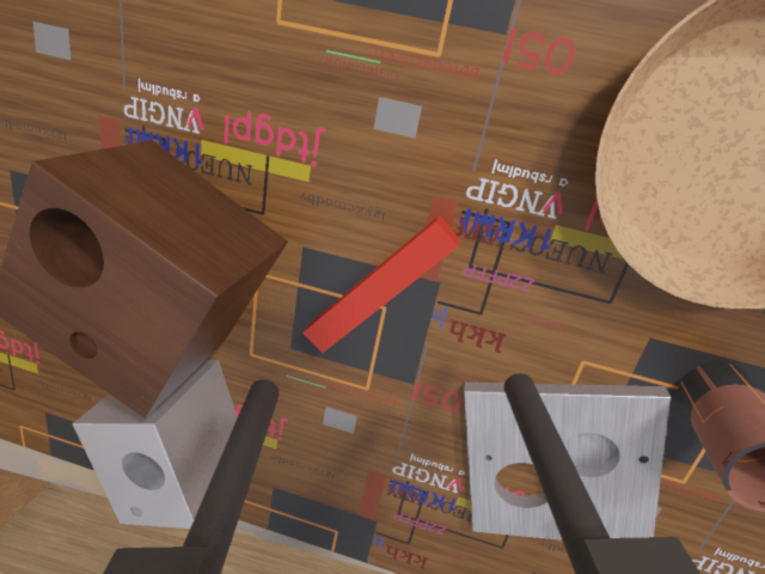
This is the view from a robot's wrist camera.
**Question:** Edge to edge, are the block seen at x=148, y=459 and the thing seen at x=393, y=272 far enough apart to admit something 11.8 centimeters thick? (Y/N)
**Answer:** N

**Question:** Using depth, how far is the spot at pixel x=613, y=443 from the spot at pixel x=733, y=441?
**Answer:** 7.7 centimeters

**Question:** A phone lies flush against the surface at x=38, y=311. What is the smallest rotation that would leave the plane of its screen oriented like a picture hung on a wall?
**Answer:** 90 deg

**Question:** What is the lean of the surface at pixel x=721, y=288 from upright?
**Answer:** 22 deg

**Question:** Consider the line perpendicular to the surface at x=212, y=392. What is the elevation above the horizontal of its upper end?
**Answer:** 0 deg

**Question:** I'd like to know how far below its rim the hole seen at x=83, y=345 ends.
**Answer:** 0.4 centimeters

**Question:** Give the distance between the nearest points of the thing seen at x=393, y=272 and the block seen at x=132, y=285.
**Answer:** 3.6 centimeters

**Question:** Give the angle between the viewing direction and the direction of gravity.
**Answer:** 26 deg

